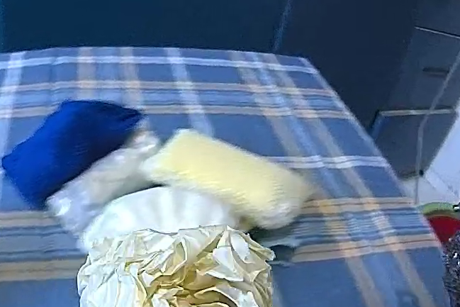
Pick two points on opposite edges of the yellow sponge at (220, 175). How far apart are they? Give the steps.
Real size ≈ 8.4 cm
Edge pixels: (162, 147), (299, 213)
Size in pixels = √((299 - 162)² + (213 - 147)²) = 152 px
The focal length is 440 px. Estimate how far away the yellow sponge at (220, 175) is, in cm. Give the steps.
Depth = focal length × real size / size in pixels = 440 × 8.4 / 152 = 24.3 cm
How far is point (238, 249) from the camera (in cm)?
11.3
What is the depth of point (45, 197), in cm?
25.1
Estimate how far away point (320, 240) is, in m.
0.27
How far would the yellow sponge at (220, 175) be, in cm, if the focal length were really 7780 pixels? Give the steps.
Depth = focal length × real size / size in pixels = 7780 × 8.4 / 152 = 429.9 cm
